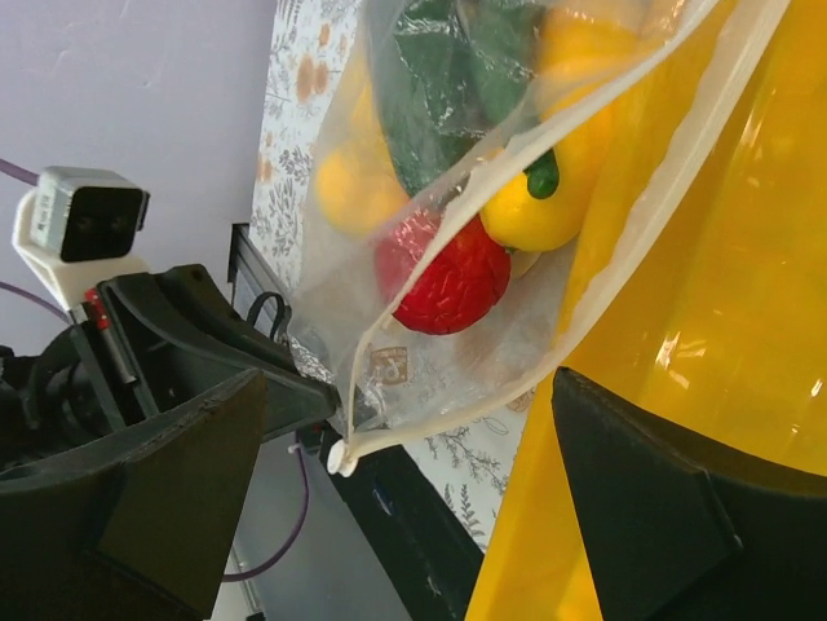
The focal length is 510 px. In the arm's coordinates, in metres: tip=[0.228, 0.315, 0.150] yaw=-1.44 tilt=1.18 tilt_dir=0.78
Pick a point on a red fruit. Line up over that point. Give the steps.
Red fruit: at (463, 283)
Spot straight below the gripper: (609, 357)
Gap right in the image ≈ -0.051 m
Gap up in the image ≈ 0.029 m
Image right, in the arm's axes = (cos(yaw), sin(yaw)) = (cos(-1.44), sin(-1.44)) = (0.130, -0.991)
Image up, in the arm's axes = (-sin(yaw), cos(yaw)) = (0.991, 0.130)
Move = gap right × image right + gap up × image up = -0.051 × (0.130, -0.991) + 0.029 × (0.991, 0.130) = (0.022, 0.054) m
New position = tip + move = (0.228, 0.315) + (0.022, 0.054) = (0.250, 0.369) m
Length of the move = √(0.022² + 0.054²) = 0.058 m
Lined up before moving (within 0.02 m)? 0.058 ≥ 0.02, so no
